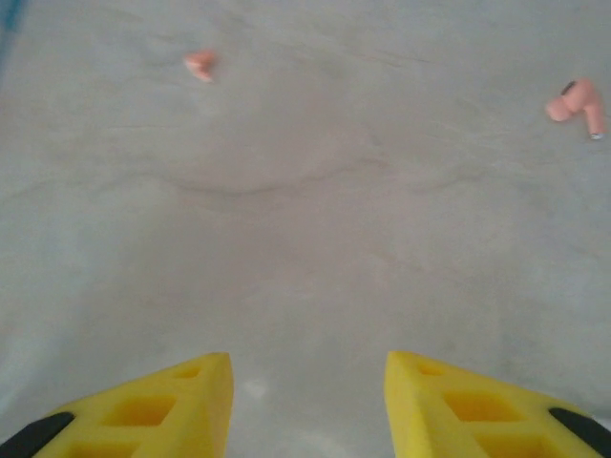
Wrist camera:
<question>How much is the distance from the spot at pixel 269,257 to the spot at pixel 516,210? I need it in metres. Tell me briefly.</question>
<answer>I get 0.162 m.</answer>
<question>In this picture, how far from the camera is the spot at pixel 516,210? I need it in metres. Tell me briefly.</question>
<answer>I'd say 0.208 m.</answer>
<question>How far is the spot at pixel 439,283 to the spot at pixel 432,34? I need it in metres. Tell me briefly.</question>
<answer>Roughly 0.158 m.</answer>
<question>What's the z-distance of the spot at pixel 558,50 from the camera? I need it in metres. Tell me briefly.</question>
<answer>The spot at pixel 558,50 sits about 0.207 m away.</answer>
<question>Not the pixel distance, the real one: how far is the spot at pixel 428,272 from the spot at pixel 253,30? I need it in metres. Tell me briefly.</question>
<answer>It comes to 0.234 m.</answer>
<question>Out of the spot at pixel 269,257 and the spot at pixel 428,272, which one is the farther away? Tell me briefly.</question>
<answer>Farther: the spot at pixel 269,257</answer>
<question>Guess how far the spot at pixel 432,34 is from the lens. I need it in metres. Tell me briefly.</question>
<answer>0.239 m or so.</answer>
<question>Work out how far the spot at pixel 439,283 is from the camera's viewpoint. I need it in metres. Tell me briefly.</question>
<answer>It's 0.222 m away.</answer>
